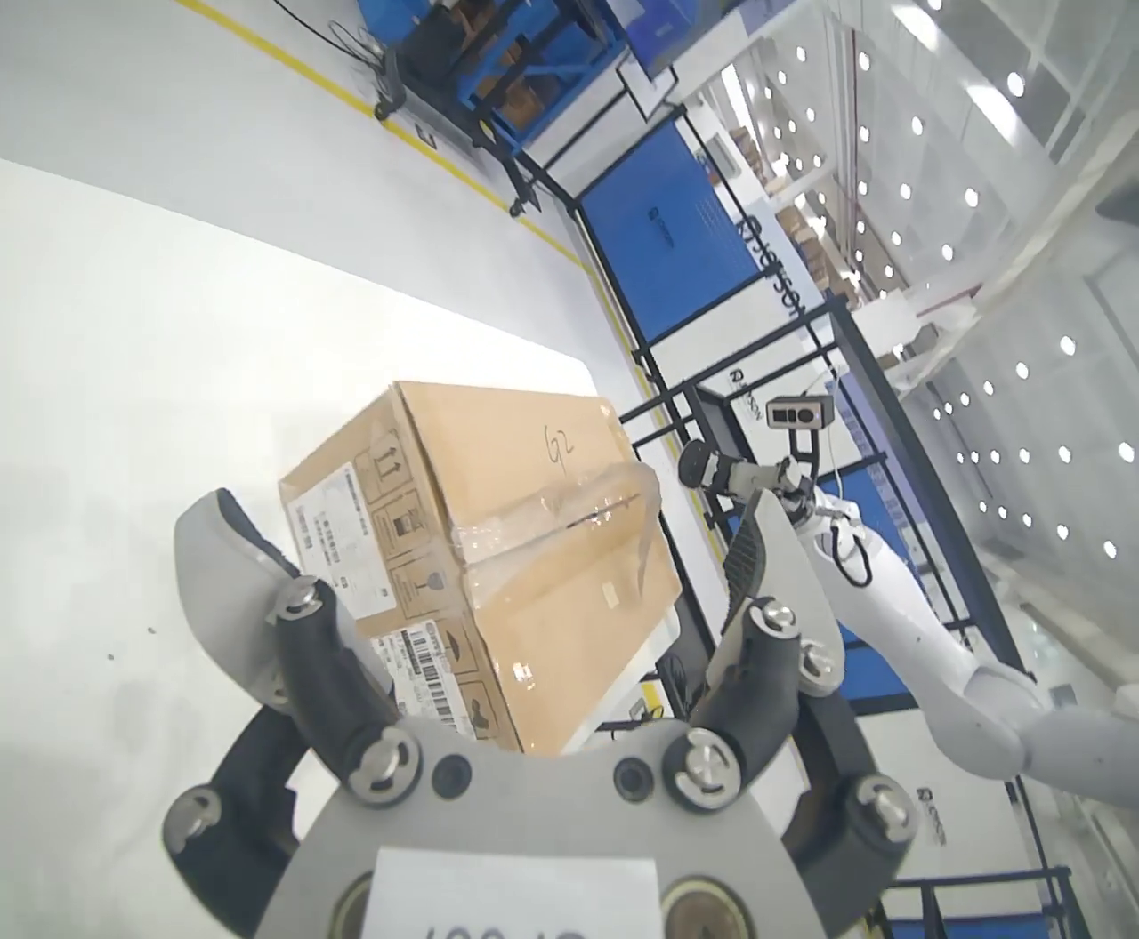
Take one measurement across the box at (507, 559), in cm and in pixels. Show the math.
Real size ≈ 24.8 cm
Opposite edges: (388, 389), (605, 698)
Size in the image = sqrt((605 - 388)^2 + (698 - 389)^2) = 378 px
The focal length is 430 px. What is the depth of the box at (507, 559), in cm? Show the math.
Distance from the camera = focal length * real size / size in the image = 430 * 24.8 / 378 = 28.2 cm
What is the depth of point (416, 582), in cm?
25.3
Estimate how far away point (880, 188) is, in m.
4.16
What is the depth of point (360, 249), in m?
1.48
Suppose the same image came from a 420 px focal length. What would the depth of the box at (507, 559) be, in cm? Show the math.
Distance from the camera = focal length * real size / size in the image = 420 * 24.8 / 378 = 27.6 cm
